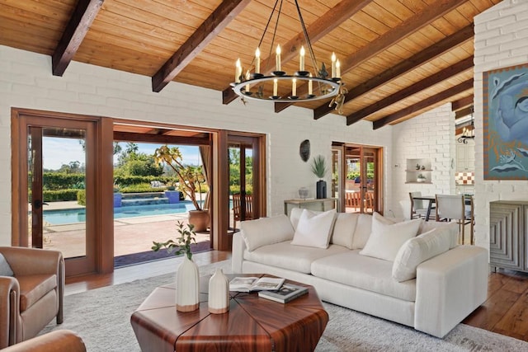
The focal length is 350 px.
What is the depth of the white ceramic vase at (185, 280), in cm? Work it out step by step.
Edge pixels: (186, 256), (186, 312)
Real span: about 34.5 cm
Apparent span = 312 - 256 = 56 px
Depth = focal length * real span / apparent span = 350 * 34.5 / 56 = 215.6 cm
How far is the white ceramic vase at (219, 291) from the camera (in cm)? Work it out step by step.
Edge pixels: (218, 268), (218, 314)
Real span: about 27.9 cm
Apparent span = 314 - 268 = 46 px
Depth = focal length * real span / apparent span = 350 * 27.9 / 46 = 212.3 cm
